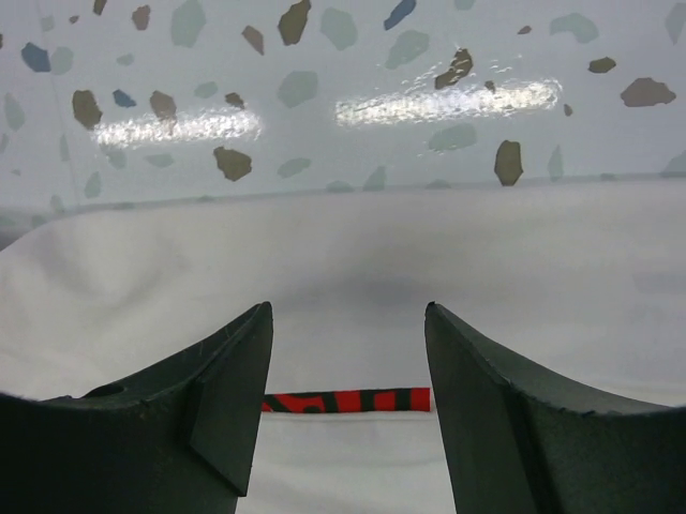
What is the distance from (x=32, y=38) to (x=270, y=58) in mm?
117

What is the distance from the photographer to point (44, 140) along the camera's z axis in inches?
8.26

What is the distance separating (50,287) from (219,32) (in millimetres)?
160

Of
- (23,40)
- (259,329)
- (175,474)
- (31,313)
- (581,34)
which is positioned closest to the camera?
(175,474)

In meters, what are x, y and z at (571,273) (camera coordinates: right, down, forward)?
(0.102, 0.005, 0.195)

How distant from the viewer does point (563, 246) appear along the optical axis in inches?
7.59

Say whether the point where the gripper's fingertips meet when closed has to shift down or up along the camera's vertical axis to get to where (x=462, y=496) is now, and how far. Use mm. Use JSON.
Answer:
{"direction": "down", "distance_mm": 37}

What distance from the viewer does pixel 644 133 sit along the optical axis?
0.178 metres

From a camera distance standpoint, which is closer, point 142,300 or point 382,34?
point 382,34

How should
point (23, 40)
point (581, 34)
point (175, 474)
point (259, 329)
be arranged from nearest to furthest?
point (175, 474), point (259, 329), point (581, 34), point (23, 40)

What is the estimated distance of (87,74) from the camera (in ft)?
0.656

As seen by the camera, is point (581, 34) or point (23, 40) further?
point (23, 40)

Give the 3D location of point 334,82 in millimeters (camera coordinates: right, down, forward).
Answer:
(-7, -81, 188)

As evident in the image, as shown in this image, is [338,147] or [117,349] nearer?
[338,147]

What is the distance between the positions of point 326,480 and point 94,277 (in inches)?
6.59

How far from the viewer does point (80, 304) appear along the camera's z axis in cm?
22.5

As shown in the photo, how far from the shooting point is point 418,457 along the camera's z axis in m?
0.226

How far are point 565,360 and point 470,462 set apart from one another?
0.136 metres

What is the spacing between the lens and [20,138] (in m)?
0.211

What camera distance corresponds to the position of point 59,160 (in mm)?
211

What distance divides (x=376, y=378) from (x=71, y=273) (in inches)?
6.71

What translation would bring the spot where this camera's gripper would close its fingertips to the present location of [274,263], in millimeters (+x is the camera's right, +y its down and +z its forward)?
(-37, -18, 60)

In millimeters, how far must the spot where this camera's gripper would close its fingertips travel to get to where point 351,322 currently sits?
64

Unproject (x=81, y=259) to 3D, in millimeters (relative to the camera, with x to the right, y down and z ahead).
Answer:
(-141, -2, 219)

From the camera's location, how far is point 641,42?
0.171 m

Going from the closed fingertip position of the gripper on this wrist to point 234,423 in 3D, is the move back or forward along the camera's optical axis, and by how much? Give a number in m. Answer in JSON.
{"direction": "back", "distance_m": 0.049}

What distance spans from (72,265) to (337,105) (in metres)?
0.161
